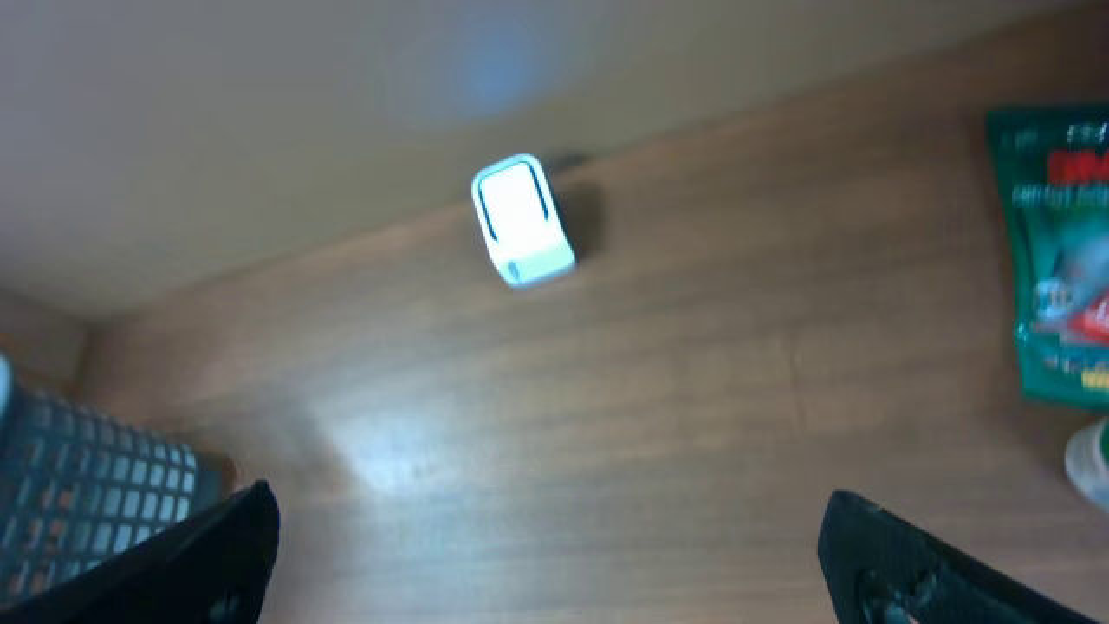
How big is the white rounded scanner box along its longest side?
14.8 cm
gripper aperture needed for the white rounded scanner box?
8.9 cm
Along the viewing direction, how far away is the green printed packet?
52.6 cm
